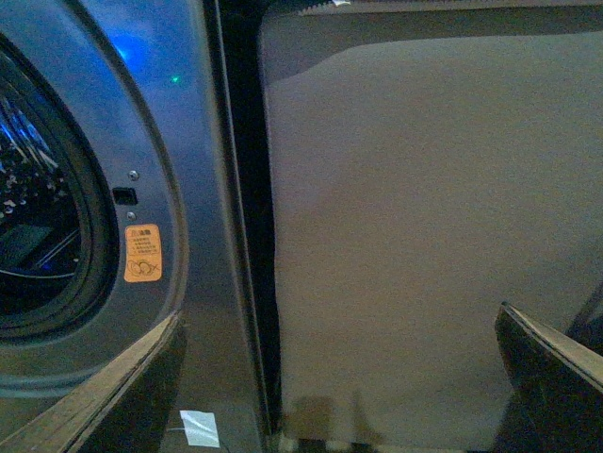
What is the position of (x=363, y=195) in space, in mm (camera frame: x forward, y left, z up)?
(292, -48, 27)

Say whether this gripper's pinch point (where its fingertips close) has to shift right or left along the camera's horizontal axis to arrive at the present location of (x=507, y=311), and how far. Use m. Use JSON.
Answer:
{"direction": "right", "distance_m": 0.045}

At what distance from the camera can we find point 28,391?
0.425m

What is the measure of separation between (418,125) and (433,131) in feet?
0.039

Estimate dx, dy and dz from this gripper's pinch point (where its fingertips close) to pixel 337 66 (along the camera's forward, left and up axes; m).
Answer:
(0.146, -0.016, 0.131)

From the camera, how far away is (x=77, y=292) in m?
0.351

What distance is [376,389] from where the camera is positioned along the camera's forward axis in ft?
1.374

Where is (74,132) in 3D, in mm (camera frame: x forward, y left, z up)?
(269, 164, 71)

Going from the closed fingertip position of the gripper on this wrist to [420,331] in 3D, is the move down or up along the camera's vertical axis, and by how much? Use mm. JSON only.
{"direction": "down", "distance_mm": 75}

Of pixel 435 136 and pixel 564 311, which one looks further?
pixel 564 311

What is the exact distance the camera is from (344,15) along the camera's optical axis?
0.763 feet

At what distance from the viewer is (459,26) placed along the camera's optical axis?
0.756 ft

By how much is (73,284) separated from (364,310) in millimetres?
272

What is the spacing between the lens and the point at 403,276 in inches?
13.01

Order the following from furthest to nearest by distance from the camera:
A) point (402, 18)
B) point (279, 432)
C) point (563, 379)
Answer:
point (279, 432) → point (402, 18) → point (563, 379)

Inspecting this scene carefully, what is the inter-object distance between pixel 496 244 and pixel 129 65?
30.2 cm

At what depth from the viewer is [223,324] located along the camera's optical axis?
34.4 cm

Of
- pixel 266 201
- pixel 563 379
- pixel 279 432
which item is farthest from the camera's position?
pixel 279 432

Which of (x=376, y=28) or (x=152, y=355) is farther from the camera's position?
(x=376, y=28)

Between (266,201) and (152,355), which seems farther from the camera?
(266,201)

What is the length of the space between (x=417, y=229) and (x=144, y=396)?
26.2 centimetres

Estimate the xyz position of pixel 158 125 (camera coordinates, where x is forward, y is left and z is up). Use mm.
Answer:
(255, 98, 72)

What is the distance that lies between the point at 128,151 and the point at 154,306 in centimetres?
15.0

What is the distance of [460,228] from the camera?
0.990ft

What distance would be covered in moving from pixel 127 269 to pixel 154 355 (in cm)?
27.6

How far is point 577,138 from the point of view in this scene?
25.8 centimetres

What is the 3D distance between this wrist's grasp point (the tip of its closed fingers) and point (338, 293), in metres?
0.250
